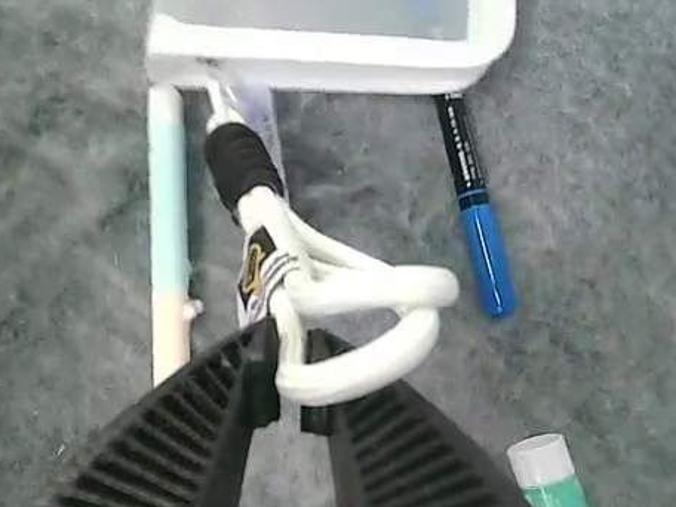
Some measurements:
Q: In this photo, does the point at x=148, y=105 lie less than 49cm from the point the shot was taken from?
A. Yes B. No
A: A
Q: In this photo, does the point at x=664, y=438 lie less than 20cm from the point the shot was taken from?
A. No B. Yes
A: A
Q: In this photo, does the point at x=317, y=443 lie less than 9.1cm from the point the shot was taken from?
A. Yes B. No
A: B
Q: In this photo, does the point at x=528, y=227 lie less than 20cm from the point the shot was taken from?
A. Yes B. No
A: B
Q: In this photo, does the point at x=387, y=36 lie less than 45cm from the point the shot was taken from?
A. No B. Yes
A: B
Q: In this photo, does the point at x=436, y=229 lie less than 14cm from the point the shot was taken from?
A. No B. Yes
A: A
